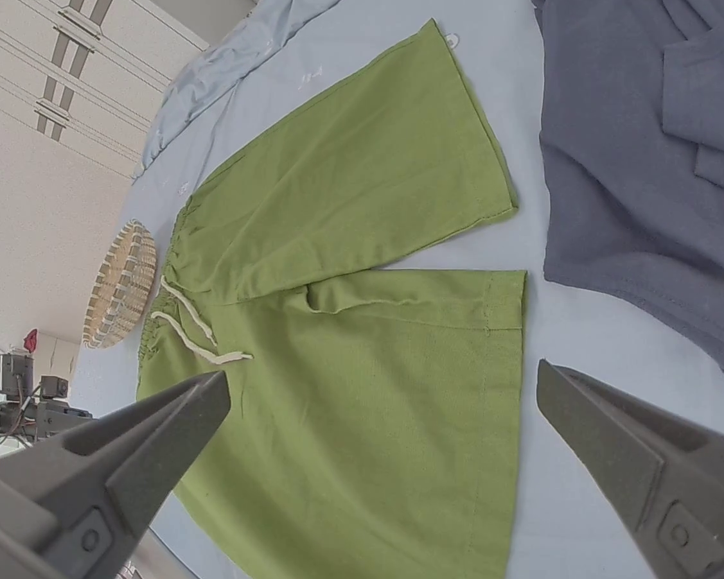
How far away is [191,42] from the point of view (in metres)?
1.065

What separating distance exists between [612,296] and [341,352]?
178 mm

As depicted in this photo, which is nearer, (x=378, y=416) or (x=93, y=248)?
(x=378, y=416)

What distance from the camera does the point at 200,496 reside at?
272mm

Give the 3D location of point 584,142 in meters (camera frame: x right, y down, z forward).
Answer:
(0.134, -0.082, 0.161)

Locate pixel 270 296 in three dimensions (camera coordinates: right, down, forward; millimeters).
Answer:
(-82, 8, 296)

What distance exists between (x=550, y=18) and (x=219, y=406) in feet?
1.081

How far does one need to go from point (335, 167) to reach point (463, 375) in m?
0.222

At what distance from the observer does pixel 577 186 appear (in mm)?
162

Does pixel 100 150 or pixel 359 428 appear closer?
pixel 359 428

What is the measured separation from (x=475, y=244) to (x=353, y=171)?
0.457 feet

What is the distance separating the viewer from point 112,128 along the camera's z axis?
156.5 centimetres

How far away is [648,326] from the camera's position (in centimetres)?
13.7

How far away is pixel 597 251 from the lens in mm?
148

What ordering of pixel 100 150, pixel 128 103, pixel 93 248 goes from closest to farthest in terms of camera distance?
1. pixel 128 103
2. pixel 100 150
3. pixel 93 248

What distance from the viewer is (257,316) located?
0.979 feet

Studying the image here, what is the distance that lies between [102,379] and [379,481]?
825 mm

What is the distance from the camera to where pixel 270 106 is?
1.597ft

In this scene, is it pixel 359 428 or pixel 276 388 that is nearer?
pixel 359 428

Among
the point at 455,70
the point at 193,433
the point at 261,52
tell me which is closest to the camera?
the point at 193,433

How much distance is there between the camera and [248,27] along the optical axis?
602 mm

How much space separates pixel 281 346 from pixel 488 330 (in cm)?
16.8

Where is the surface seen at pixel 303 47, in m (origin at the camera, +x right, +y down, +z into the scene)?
(-0.111, -0.427, 0.489)
